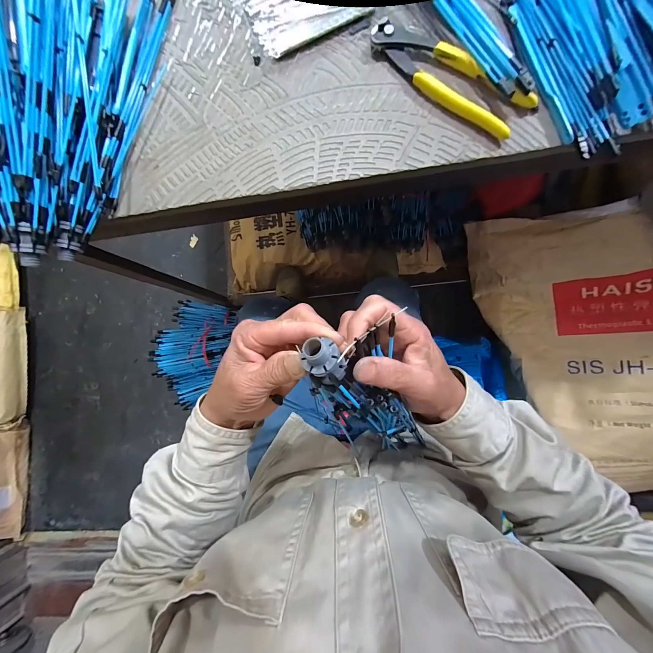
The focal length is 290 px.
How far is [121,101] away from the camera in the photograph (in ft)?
1.033

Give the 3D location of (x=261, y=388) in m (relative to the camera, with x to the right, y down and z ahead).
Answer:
(-0.045, 0.043, 0.203)

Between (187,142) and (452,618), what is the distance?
1.438ft

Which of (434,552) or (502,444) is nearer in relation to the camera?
(434,552)

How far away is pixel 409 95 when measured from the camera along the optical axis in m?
0.294

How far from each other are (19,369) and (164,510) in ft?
4.328

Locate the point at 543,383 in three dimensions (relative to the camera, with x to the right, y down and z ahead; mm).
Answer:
(544, 141, 738)

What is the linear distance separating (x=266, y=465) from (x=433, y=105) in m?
0.482

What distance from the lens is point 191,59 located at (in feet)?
1.076

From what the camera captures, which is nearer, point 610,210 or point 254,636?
point 254,636

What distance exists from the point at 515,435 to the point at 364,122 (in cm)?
32.5

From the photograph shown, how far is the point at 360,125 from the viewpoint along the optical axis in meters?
0.297

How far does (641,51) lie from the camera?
0.240m

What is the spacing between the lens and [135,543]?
0.250 metres

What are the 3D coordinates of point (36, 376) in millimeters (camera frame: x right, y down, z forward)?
(-1125, 192, 1133)

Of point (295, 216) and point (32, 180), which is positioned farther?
point (295, 216)

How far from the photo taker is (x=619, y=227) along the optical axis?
22.85 inches

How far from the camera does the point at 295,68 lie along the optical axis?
31.1 centimetres

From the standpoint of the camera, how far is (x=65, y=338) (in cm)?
114.0

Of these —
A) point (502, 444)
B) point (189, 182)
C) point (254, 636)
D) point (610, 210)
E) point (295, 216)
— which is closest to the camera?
point (254, 636)

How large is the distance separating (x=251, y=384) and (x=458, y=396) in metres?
0.163

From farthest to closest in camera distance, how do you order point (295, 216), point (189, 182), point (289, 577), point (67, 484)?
point (67, 484), point (295, 216), point (189, 182), point (289, 577)

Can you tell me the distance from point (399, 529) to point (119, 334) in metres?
1.235
